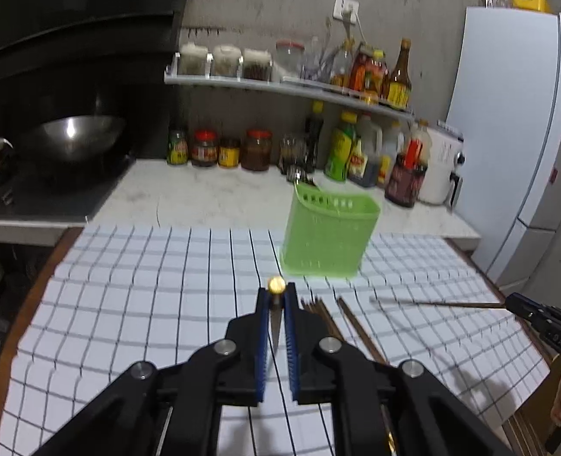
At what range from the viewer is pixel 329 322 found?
1.184ft

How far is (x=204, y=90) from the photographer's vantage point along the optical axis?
0.739 metres

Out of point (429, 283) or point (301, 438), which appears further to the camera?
point (429, 283)

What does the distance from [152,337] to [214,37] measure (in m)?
0.817

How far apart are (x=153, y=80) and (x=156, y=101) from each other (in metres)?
0.071

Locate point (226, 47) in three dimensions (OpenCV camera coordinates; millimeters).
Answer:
(-146, -495, 597)

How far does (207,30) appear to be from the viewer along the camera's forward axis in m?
0.634

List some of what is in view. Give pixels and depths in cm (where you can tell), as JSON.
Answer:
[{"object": "checked mat", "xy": [136, 307], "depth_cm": 31.7}, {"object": "wok", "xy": [71, 139]}, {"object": "green perforated holder", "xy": [328, 237], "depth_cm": 41.5}, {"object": "fridge", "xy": [521, 125]}]

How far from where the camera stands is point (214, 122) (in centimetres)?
80.5

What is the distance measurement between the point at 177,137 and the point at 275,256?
1.732 feet

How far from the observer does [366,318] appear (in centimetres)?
38.6

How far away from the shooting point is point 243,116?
2.667 feet

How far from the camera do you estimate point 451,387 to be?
27.5 centimetres

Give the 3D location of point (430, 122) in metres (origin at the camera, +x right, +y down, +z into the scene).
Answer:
(0.641, -0.450, 0.941)

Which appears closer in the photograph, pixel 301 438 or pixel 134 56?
pixel 301 438

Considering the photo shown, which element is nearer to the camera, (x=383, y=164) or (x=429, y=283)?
(x=429, y=283)

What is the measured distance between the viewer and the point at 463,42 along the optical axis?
0.730m

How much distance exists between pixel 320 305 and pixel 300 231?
0.388 feet
